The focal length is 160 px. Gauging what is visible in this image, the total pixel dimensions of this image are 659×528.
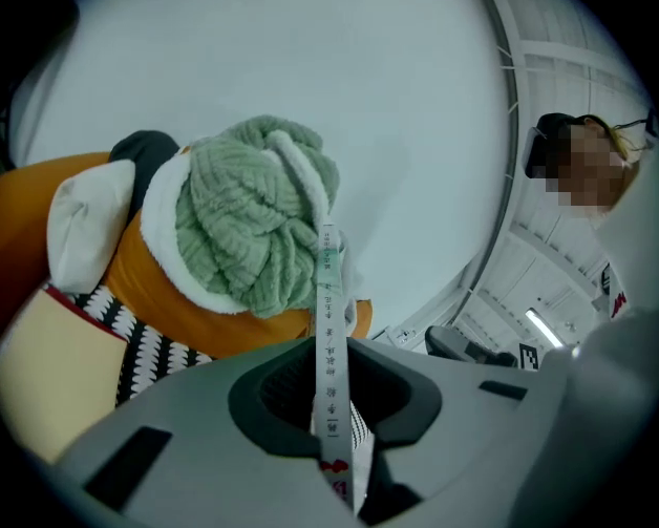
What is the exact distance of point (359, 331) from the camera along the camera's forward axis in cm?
78.8

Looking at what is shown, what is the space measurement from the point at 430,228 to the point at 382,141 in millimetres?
604

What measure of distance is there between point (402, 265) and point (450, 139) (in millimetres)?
739

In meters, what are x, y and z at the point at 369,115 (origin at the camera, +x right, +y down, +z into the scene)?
(0.132, -0.477, 0.390)

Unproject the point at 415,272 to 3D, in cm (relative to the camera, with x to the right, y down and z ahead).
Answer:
(60.2, 6.1, 104.5)

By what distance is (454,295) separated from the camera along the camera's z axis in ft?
8.16

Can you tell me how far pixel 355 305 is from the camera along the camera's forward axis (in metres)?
0.67

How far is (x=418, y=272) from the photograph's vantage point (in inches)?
41.95

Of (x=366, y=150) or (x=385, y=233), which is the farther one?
(x=385, y=233)

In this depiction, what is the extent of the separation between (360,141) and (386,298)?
3.192ft

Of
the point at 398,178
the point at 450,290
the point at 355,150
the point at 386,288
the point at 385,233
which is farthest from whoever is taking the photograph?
the point at 450,290

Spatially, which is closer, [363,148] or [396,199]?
[363,148]

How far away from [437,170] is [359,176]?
1.496ft

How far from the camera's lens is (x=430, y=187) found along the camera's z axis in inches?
25.96

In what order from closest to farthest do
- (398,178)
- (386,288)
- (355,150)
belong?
1. (355,150)
2. (398,178)
3. (386,288)

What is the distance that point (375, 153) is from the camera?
1.558 ft

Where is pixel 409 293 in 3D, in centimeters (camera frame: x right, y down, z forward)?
(64.8, 24.0, 120.1)

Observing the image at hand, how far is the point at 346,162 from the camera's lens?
45.8 cm

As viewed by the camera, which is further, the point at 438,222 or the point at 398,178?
the point at 438,222

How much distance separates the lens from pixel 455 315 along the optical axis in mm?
2712

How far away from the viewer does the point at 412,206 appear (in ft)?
2.24

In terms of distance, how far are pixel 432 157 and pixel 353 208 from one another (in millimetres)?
471

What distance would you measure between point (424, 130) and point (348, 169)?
403 mm
